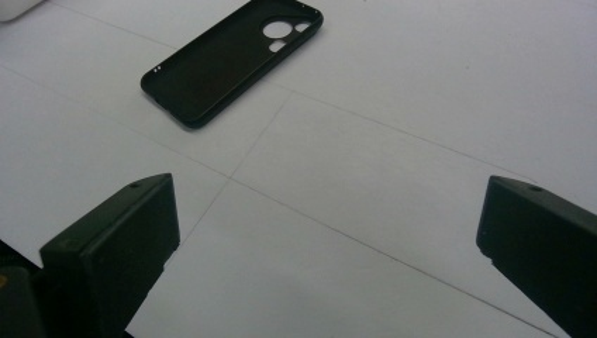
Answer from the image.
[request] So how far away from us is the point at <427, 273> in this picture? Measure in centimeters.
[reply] 18.1cm
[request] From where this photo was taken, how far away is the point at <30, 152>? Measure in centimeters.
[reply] 24.0cm
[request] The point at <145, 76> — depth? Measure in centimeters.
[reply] 26.6cm
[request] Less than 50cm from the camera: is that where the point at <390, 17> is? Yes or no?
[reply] yes
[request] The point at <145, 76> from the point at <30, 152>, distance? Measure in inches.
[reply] 4.2in
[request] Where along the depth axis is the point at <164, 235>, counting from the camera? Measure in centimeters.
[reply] 8.3cm
